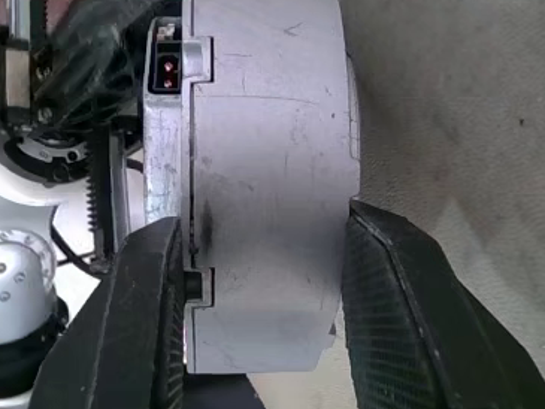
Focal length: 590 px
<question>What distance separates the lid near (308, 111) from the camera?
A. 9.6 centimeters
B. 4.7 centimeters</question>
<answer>A.</answer>
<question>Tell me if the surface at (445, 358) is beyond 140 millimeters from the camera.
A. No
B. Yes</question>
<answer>A.</answer>
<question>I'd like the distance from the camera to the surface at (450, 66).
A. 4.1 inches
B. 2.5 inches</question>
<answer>A.</answer>
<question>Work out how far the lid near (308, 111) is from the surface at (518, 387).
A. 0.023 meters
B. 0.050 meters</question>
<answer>B.</answer>
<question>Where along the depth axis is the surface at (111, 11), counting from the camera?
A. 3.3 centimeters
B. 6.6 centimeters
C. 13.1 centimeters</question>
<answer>C.</answer>
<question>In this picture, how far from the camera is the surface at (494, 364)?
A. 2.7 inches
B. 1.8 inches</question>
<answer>A.</answer>
